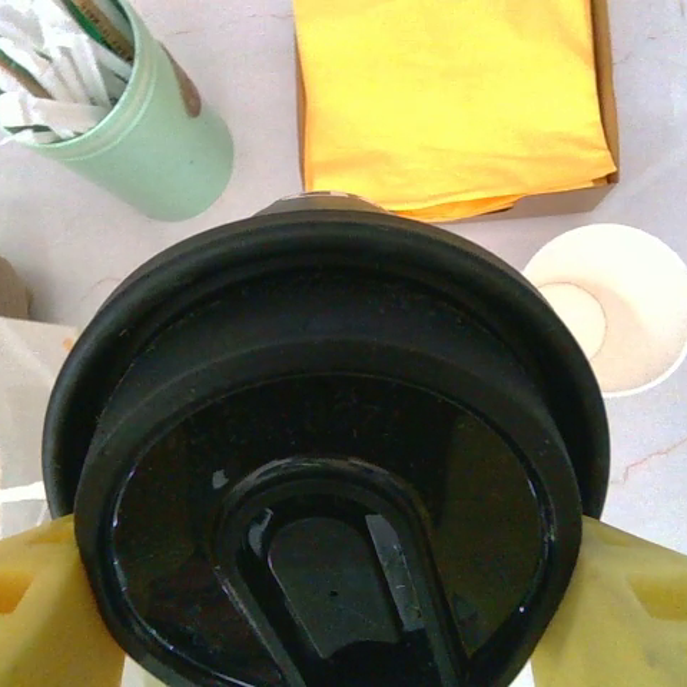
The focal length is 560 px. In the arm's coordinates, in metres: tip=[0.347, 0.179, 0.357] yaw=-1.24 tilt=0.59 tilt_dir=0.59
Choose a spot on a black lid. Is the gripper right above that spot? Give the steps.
Black lid: pixel (325, 474)
Where the gripper would land: (330, 544)
Gap right in the image ≈ 0.004 m
Gap up in the image ≈ 0.015 m
Image right, in the arm's axes = (cos(yaw), sin(yaw)) = (cos(-1.24), sin(-1.24)) = (0.325, -0.946)
Image up, in the arm's axes = (-sin(yaw), cos(yaw)) = (0.946, 0.325)
Move = gap right × image right + gap up × image up = 0.004 × (0.325, -0.946) + 0.015 × (0.946, 0.325) = (0.015, 0.001) m
New position = tip + move = (0.347, 0.179) + (0.015, 0.001) = (0.362, 0.180) m
Distance to move = √(0.015² + 0.001²) = 0.015 m
Lined up (within 0.02 m)? 0.015 < 0.02, so yes
